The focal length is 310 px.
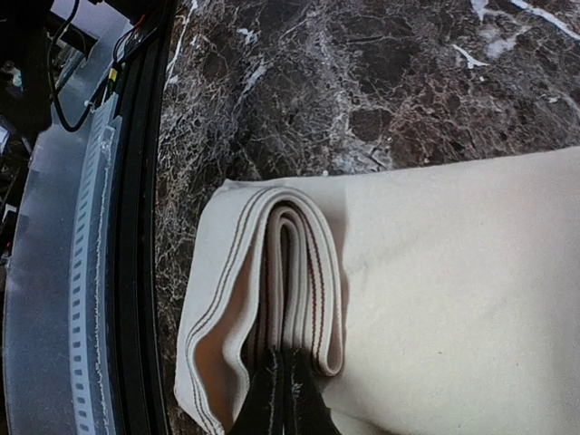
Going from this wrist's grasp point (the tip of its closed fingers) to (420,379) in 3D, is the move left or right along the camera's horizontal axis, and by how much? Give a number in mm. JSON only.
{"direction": "right", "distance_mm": 39}

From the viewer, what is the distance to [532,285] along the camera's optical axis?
0.212 ft

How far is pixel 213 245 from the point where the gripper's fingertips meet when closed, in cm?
4.9

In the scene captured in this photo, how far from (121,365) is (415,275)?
6.70 inches

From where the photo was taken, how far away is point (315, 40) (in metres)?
0.144

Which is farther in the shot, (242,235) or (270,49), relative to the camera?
(270,49)

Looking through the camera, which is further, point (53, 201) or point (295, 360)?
point (53, 201)

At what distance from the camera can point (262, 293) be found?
0.089 m

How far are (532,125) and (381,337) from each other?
87mm

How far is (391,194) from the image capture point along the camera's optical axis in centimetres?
9.6

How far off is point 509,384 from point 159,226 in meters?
0.176

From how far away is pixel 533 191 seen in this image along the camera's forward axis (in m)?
0.070

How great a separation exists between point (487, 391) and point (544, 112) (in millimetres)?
92

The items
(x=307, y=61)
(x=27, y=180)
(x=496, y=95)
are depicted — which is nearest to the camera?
(x=496, y=95)

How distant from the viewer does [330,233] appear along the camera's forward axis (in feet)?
0.307

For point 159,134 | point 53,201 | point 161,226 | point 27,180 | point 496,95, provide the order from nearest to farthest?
point 496,95 → point 161,226 → point 159,134 → point 53,201 → point 27,180

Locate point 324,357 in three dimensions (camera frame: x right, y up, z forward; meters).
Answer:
(0.013, -0.042, 0.086)

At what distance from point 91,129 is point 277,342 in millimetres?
324

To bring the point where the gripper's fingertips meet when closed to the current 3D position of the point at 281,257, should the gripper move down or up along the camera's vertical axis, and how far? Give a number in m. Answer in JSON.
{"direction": "up", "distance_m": 0.040}

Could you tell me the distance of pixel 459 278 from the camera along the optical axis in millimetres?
77

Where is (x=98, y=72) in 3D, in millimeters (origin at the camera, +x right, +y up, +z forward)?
(-276, 219, 376)

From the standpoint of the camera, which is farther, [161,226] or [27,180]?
[27,180]

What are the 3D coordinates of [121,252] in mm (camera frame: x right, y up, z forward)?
(-104, -23, 184)

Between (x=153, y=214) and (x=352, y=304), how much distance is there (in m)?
0.132

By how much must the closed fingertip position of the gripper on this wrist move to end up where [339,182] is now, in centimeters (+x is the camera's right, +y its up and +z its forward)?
(2.0, 6.4, 1.3)

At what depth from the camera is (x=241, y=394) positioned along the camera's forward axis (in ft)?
0.274

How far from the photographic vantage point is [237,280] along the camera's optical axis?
0.281 feet
